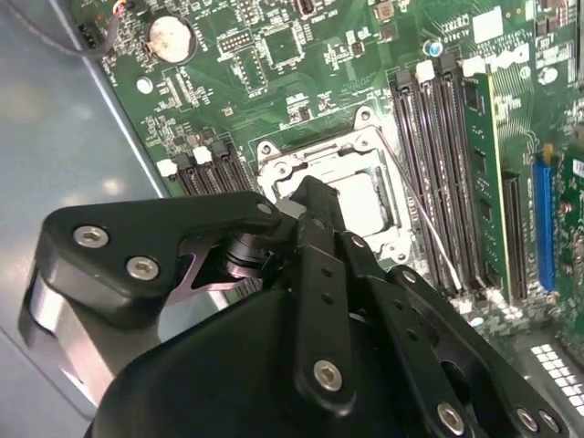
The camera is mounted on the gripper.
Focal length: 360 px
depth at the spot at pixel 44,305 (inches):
2.8
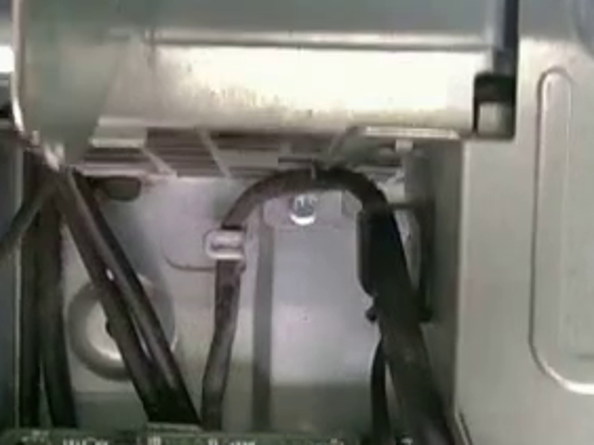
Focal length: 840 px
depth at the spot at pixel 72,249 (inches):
8.7
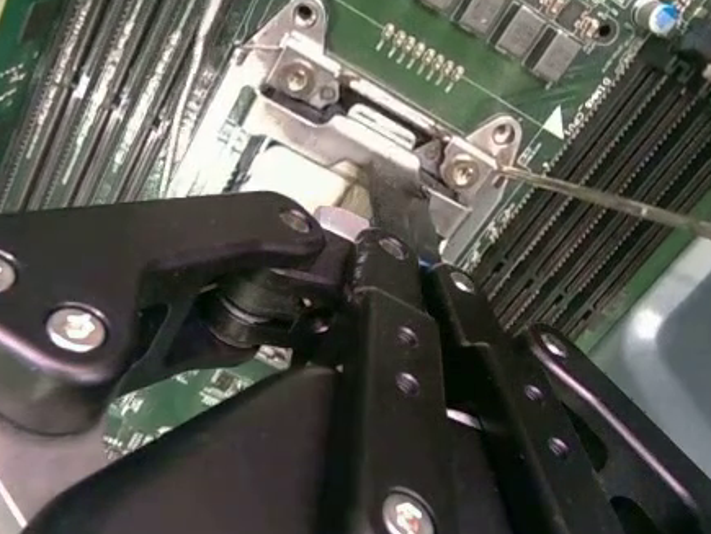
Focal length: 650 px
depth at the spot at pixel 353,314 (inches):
3.9
